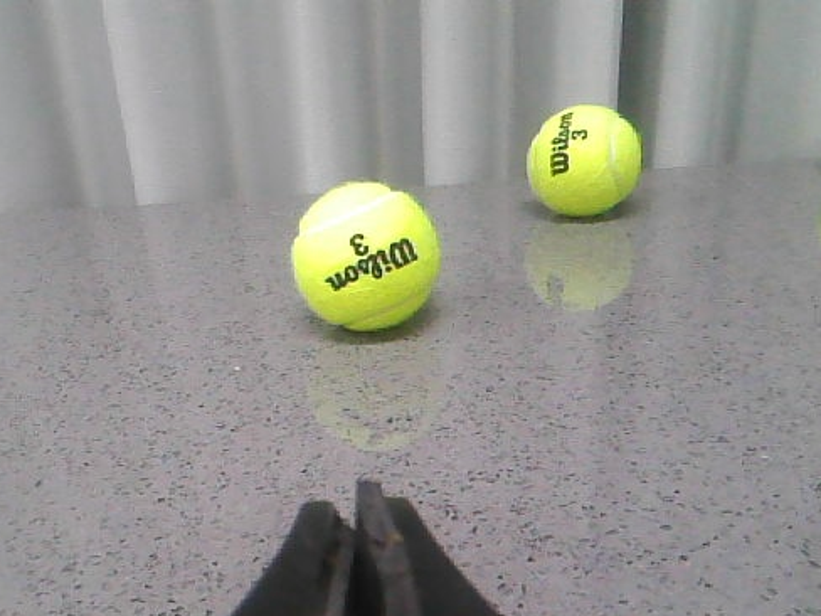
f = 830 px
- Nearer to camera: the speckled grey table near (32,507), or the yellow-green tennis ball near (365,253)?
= speckled grey table
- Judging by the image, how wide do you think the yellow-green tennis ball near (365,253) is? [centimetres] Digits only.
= 6.6
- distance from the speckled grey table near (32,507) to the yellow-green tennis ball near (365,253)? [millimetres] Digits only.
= 163
